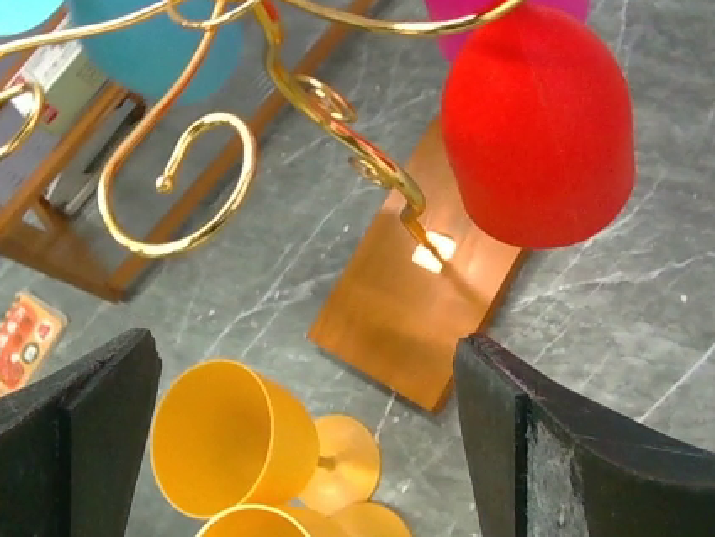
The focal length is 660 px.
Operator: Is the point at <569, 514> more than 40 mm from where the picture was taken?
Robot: yes
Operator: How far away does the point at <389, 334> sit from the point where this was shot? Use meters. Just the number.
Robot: 0.497
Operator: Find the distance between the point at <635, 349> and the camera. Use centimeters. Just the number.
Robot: 44.7
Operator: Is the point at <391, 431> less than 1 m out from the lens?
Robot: yes
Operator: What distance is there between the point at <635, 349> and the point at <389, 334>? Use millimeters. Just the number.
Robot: 169
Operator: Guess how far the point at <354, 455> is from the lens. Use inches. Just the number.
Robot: 19.3
